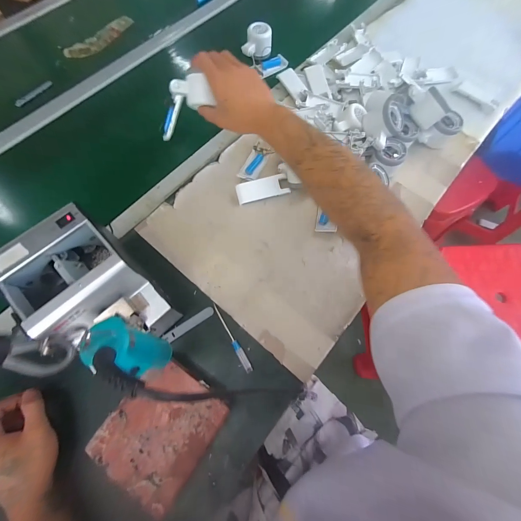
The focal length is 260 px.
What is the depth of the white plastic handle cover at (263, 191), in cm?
50.1
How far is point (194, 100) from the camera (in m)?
0.45
